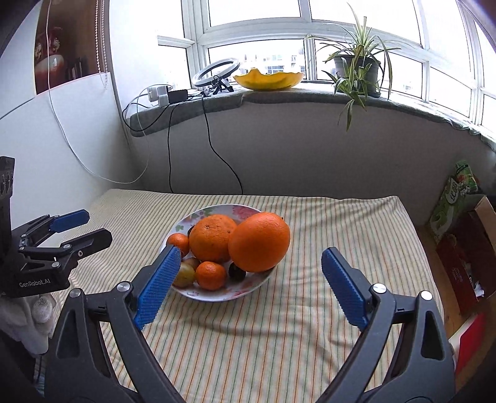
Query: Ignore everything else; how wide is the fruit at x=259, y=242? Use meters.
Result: 0.074 m.
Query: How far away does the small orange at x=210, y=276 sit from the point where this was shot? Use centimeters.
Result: 20.3 cm.
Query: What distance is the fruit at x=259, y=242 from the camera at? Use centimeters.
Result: 19.5 cm.
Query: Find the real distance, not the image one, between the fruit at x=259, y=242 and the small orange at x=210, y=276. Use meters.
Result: 0.071 m.
